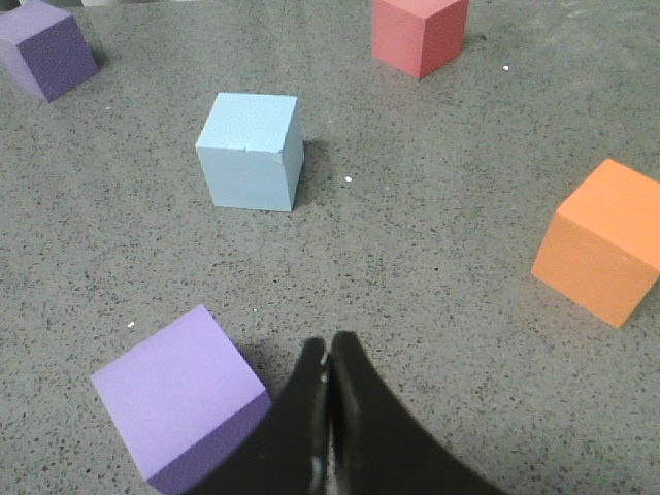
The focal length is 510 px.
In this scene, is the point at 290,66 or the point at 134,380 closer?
the point at 134,380

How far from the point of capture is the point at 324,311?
0.33 m

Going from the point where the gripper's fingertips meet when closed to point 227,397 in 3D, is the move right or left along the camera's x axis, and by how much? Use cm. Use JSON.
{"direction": "left", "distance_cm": 4.8}

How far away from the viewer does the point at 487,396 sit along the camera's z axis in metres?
0.28

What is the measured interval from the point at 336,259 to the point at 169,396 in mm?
153

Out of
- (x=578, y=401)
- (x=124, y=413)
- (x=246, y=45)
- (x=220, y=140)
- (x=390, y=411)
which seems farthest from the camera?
(x=246, y=45)

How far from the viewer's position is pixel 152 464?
214 mm

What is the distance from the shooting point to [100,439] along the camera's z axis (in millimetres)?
282

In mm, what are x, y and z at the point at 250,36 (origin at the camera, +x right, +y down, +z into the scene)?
(-81, -210, 538)

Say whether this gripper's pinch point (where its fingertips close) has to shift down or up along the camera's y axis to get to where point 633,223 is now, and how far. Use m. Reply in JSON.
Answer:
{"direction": "up", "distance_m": 0.039}

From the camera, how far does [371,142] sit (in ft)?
1.39

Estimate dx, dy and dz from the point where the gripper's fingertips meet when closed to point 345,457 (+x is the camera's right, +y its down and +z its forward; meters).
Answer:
(0.000, 0.006, -0.030)

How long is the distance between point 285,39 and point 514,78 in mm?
232

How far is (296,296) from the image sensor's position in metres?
0.33

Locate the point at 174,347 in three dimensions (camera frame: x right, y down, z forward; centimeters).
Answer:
(-7.4, 5.4, 24.7)

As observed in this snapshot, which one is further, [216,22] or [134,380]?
[216,22]

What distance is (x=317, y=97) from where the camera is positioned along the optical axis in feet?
1.53

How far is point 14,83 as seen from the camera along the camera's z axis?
503 millimetres

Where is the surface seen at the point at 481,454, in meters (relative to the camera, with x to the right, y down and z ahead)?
(0.080, 0.114, 0.266)

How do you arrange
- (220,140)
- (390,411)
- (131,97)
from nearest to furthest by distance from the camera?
1. (390,411)
2. (220,140)
3. (131,97)

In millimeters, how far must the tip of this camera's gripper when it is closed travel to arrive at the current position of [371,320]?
205

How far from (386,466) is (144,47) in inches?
21.84

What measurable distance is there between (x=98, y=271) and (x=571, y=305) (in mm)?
313

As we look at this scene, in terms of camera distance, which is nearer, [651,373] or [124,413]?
[124,413]

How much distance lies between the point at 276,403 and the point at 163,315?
264 mm

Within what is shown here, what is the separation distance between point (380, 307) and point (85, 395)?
0.18 meters

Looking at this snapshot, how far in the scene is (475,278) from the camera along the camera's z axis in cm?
33.4
